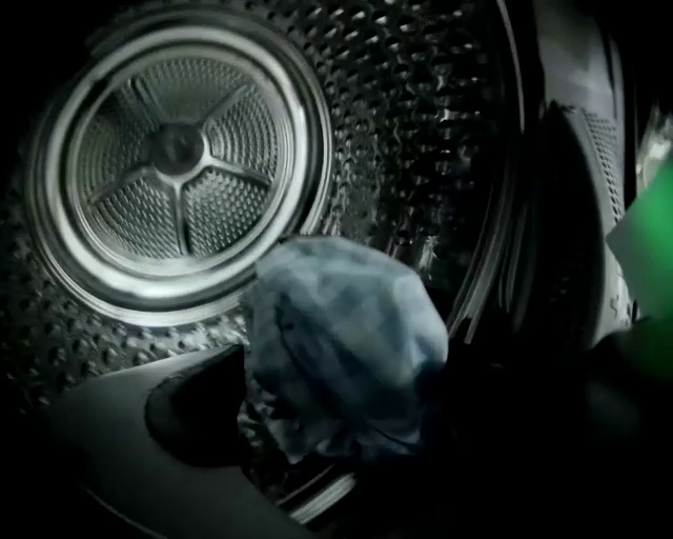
what's the real distance the surface at (249, 170) to the surface at (216, 180)
Roughly is fine.
=> Roughly 6 centimeters
Let me know the depth of the surface at (249, 170). Roughly is fine.
=> Roughly 24 centimeters
Range to the surface at (216, 180)? Roughly is fine.
=> Roughly 21 centimeters
Of the surface at (269, 176) and the surface at (207, 172), which is a longer way from the camera?
=> The surface at (269, 176)
Does the surface at (212, 194) appear deeper in the image than the surface at (269, 190)? Write 1 for yes and 0 for no.
=> 0
Give the 3D distance separating the surface at (207, 172) and the surface at (269, 190). Roughly is fine.
=> Roughly 12 centimeters
I want to know how far the surface at (269, 176) is from the surface at (203, 182). Roughly is fine.
=> Roughly 12 centimeters
How much distance separates the camera from the surface at (203, 182)? Roughly is fine.
=> Roughly 20 centimeters
